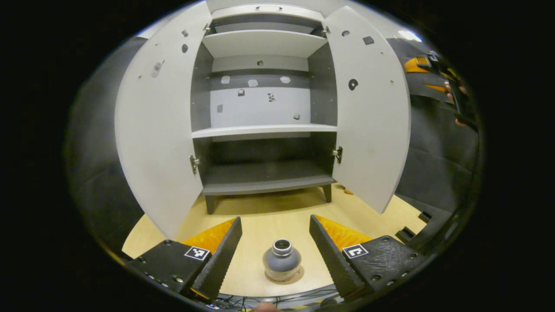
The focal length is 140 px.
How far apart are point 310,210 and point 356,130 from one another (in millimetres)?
348

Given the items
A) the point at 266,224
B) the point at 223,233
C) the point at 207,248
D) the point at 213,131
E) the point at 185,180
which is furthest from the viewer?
the point at 266,224

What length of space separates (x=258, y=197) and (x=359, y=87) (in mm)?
568

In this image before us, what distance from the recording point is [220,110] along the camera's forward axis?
0.570 m

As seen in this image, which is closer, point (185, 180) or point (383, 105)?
point (383, 105)

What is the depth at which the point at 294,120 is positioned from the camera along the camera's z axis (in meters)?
0.656

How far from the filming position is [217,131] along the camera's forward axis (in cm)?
34.7

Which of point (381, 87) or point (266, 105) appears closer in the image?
point (381, 87)

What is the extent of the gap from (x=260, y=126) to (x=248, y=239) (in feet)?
1.300

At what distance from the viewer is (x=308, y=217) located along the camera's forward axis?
431 mm

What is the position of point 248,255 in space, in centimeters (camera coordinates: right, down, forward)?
(-7.8, 29.9, 28.2)

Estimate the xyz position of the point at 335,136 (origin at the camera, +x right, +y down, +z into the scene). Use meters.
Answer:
(0.198, -0.084, 0.431)

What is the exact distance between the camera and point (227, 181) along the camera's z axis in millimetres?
443

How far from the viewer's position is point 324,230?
0.104 meters

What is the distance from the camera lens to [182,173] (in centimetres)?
27.9

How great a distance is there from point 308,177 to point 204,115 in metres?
0.490

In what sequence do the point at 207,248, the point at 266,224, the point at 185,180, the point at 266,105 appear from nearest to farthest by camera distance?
the point at 207,248, the point at 185,180, the point at 266,224, the point at 266,105

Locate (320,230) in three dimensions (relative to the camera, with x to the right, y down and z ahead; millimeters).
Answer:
(40, 74, 107)

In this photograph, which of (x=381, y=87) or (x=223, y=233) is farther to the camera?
(x=381, y=87)

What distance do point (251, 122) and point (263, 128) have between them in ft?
0.930

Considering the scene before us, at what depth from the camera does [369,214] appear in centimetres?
39.6

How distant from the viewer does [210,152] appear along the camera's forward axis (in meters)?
0.544

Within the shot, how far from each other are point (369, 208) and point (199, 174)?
2.080ft
